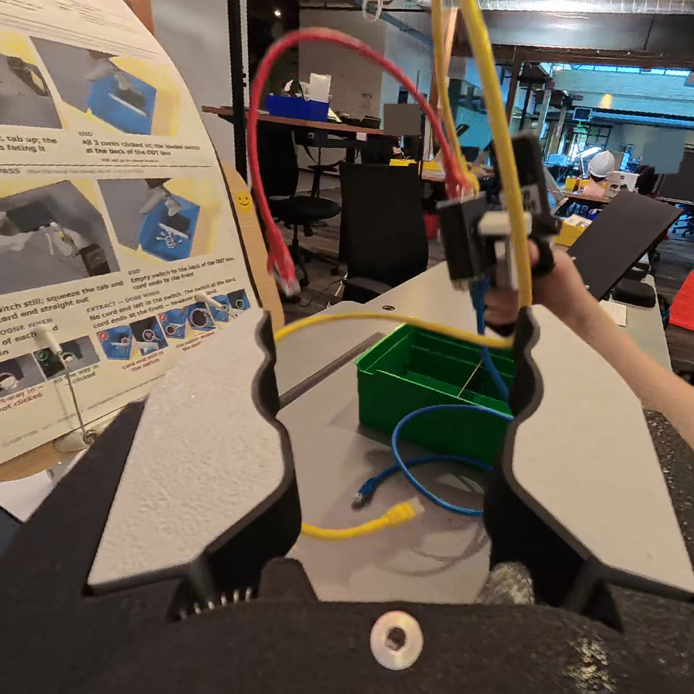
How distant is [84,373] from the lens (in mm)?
390

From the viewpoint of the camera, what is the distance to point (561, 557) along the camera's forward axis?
6.1 centimetres

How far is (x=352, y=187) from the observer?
1.604 metres

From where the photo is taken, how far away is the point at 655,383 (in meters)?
0.374

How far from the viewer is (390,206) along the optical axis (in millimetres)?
1726

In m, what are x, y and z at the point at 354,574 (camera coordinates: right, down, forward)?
(0.014, 0.218, 0.429)

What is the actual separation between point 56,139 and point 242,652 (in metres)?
0.447

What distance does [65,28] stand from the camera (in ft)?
1.363

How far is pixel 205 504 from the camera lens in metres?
0.072

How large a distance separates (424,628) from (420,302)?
1189 mm

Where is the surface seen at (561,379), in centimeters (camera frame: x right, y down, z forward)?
(4.8, 0.7, 9.0)

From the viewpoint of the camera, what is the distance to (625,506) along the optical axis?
2.52 inches

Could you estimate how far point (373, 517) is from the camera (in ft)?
1.604

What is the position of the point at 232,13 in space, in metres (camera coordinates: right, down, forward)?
(-0.432, -1.355, 1.797)
